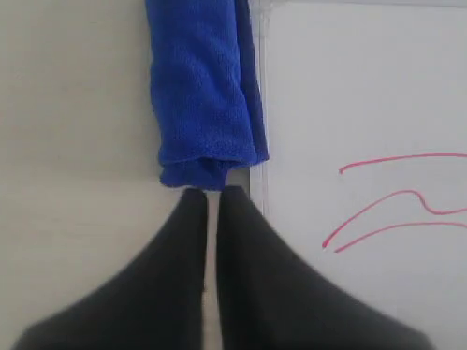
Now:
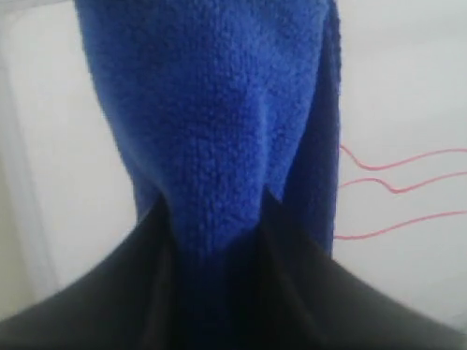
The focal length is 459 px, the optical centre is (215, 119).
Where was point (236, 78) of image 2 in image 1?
moved
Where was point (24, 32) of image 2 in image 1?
[279, 16]
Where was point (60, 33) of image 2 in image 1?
[302, 22]
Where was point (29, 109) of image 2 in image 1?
[269, 69]
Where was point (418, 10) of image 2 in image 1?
out of view
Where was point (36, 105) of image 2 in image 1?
[274, 68]
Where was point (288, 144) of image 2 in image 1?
moved
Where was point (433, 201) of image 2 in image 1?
out of view
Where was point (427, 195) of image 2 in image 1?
out of view
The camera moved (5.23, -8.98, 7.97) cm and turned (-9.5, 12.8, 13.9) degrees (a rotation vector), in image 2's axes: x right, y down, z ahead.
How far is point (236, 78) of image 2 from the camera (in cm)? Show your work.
Match in image 1: it moved, so can't triangulate
Depth by eye ~ 9.9 cm
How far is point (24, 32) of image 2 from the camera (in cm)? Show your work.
Match in image 1: (279, 16)
Lens distortion: small
Without the rotation = (279, 16) rotated by (9.5, -12.8, -13.9) degrees = (140, -68)
Disparity in x = 140 - 24 = 116 px
Pixels from centre = 140 - 215 = -75 px
Depth = (focal length * move right - pixels from centre * move ahead) / disparity = (459 * 5.23 - (-75) * 7.97) / 116 = (2400.57 - (-597.75)) / 116 = 2998.32 / 116 = 25.8 cm
